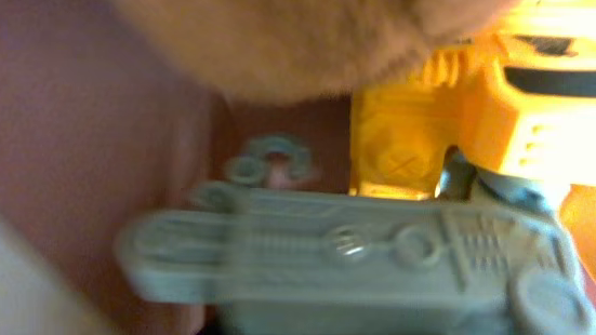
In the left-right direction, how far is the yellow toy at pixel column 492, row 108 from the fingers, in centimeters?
3.3 cm to the right
